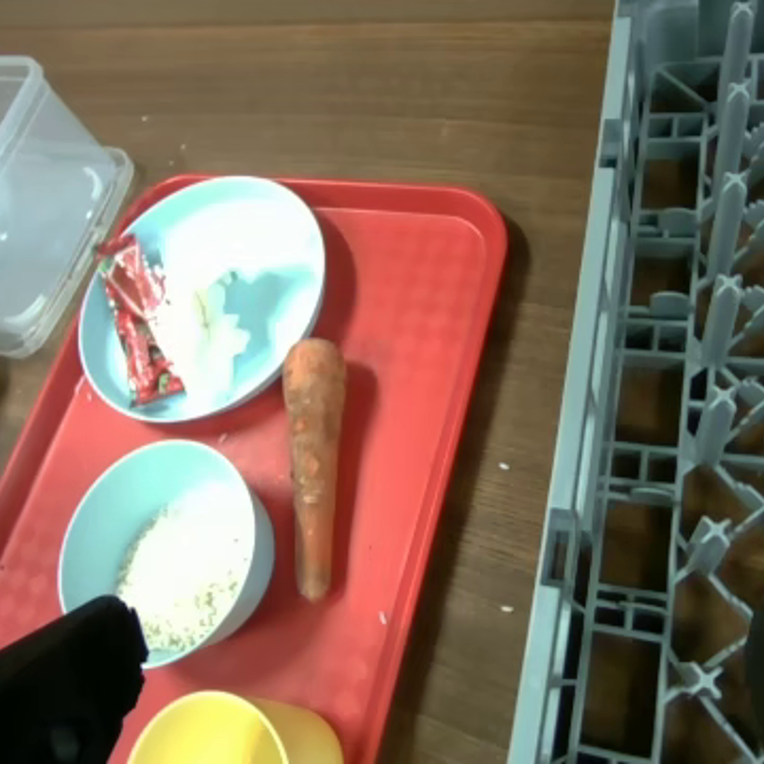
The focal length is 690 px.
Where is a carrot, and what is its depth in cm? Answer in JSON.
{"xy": [315, 368], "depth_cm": 39.0}
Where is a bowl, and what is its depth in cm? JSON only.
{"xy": [170, 467], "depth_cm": 39.0}
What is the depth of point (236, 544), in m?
0.390
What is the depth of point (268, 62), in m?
0.563
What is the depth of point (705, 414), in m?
0.287
